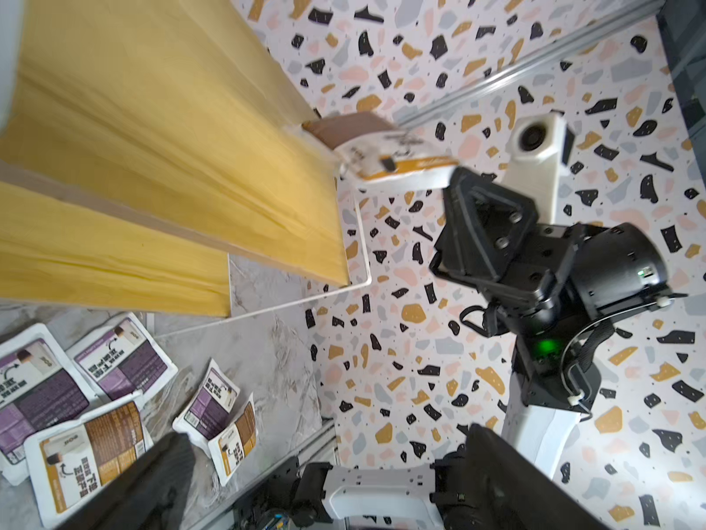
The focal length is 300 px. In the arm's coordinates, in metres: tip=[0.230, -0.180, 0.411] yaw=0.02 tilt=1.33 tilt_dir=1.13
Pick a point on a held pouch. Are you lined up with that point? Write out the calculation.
Held pouch: pixel (396, 158)
Going straight down, the gripper lands at: (188, 454)
Error right in the picture ~ 0.016 m
Error up in the picture ~ 0.133 m
Picture right, in the arm's axes = (cos(yaw), sin(yaw)) = (cos(0.02), sin(0.02)) = (1.000, 0.020)
Picture up, in the arm's axes = (-sin(yaw), cos(yaw)) = (-0.020, 1.000)
Move = error right * picture right + error up * picture up = 0.016 * (1.000, 0.020) + 0.133 * (-0.020, 1.000) = (0.013, 0.133) m
Goal = tip + move = (0.230, -0.180) + (0.013, 0.133) = (0.243, -0.047) m
Distance to move = sqrt(0.013**2 + 0.133**2) = 0.134 m
Lined up (within 0.02 m)? 0.134 >= 0.02, so no
